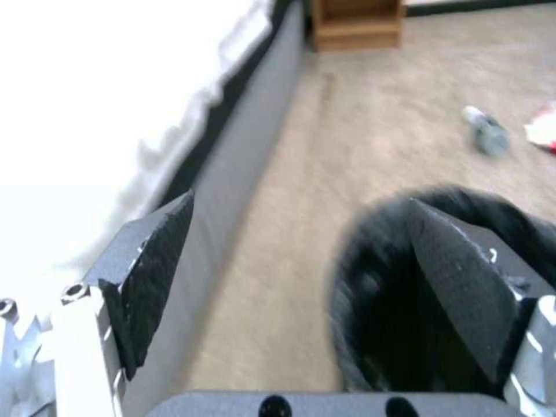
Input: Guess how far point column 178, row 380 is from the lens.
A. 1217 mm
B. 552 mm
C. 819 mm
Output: B. 552 mm
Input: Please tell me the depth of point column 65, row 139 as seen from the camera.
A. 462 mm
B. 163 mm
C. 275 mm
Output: C. 275 mm
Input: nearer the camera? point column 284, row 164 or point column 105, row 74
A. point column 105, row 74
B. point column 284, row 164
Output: A. point column 105, row 74
